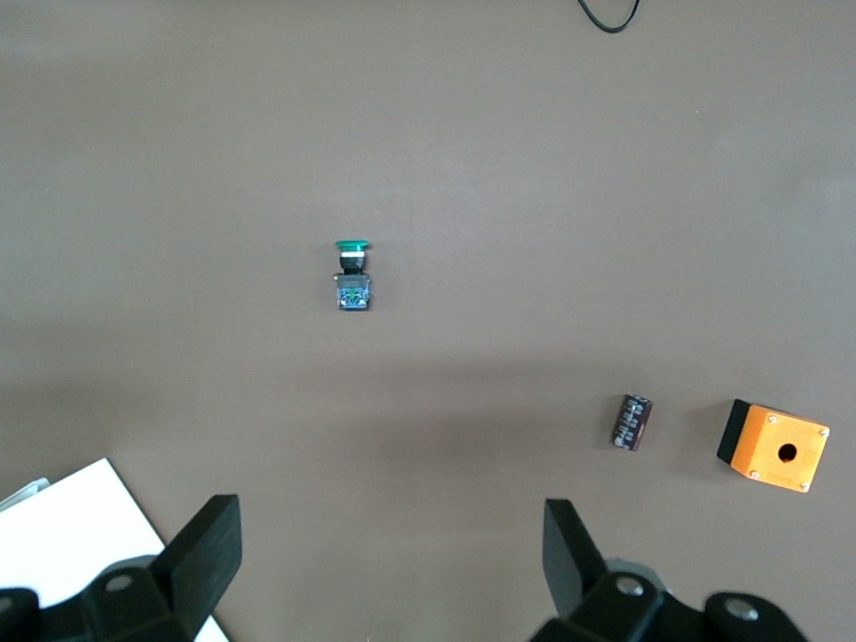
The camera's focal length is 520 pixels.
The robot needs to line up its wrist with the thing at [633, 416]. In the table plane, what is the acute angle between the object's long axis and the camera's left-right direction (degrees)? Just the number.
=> 71
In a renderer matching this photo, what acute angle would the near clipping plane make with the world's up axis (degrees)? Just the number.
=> 84
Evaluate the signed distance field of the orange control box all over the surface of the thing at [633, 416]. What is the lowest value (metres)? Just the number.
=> 0.100
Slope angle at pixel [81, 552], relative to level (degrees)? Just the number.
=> 79
